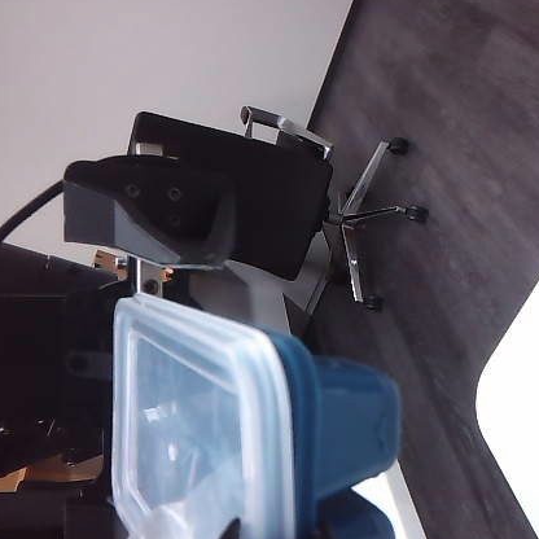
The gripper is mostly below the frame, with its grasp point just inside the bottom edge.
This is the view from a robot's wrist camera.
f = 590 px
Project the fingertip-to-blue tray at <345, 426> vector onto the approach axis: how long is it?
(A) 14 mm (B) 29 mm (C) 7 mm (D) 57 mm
B

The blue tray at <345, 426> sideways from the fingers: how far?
11 mm to the right.

